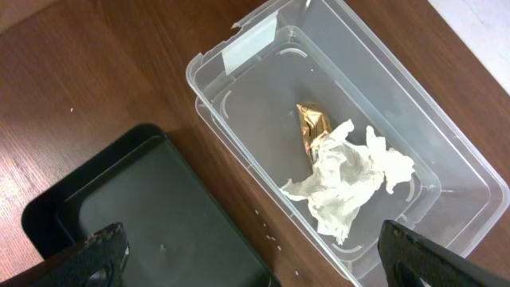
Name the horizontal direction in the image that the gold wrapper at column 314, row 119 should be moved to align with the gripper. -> left
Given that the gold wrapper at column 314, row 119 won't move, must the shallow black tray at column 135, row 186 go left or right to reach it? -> right
